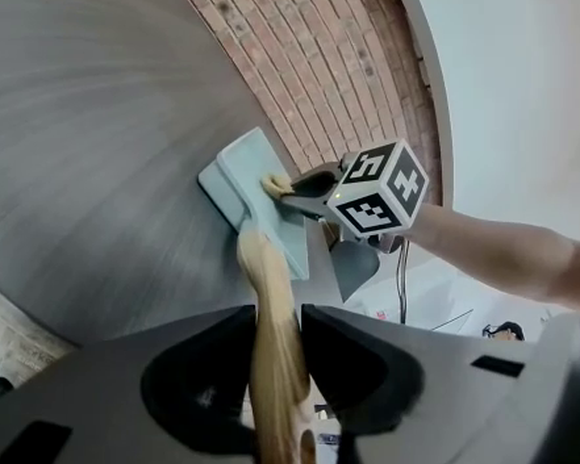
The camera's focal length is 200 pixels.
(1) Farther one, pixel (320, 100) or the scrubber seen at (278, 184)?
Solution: pixel (320, 100)
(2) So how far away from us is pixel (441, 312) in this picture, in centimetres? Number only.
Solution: 169.7
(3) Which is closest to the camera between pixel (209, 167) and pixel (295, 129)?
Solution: pixel (209, 167)
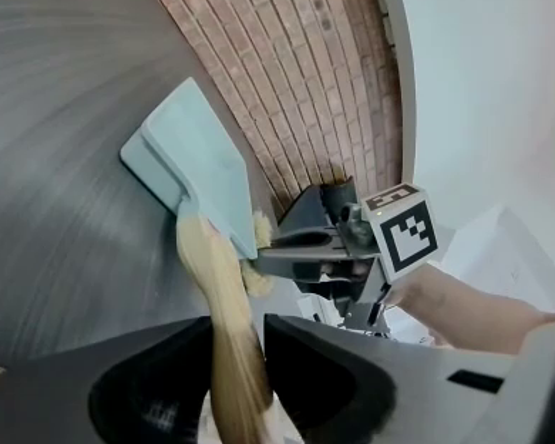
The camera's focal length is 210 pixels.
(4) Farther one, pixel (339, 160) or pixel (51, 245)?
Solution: pixel (339, 160)
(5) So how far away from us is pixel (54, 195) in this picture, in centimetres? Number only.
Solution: 6.4
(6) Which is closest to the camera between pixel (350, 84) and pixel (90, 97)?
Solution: pixel (90, 97)
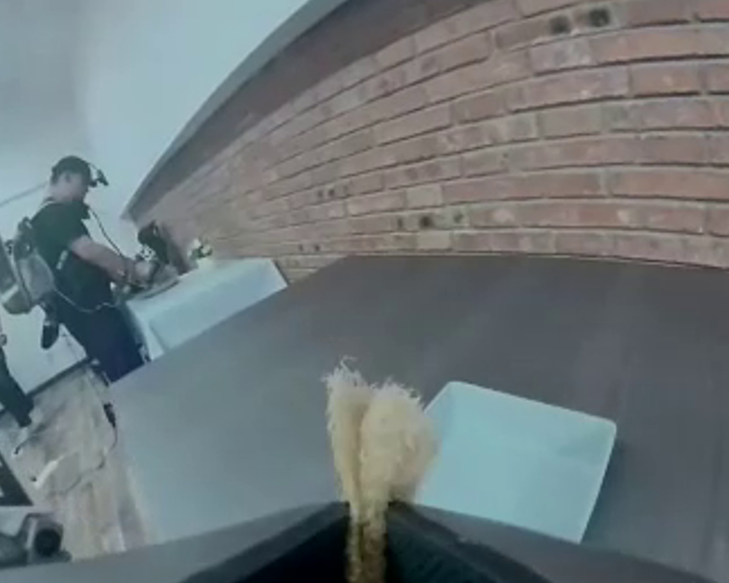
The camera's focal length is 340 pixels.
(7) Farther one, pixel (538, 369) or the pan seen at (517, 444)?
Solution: pixel (538, 369)
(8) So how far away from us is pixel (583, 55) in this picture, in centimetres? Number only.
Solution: 48.2
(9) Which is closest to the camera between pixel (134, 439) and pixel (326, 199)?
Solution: pixel (134, 439)
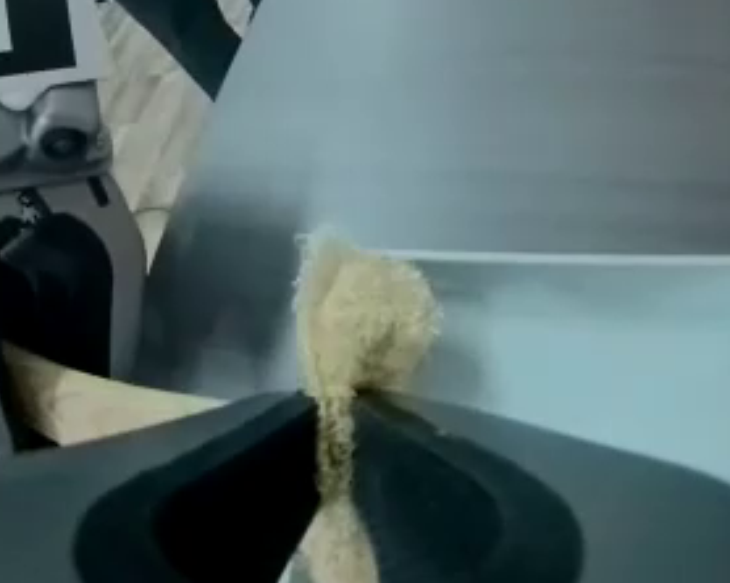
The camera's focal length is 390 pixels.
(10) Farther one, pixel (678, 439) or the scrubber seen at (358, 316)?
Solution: pixel (678, 439)
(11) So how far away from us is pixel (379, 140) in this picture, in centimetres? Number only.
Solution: 19.6
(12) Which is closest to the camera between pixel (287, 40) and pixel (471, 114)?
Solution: pixel (471, 114)
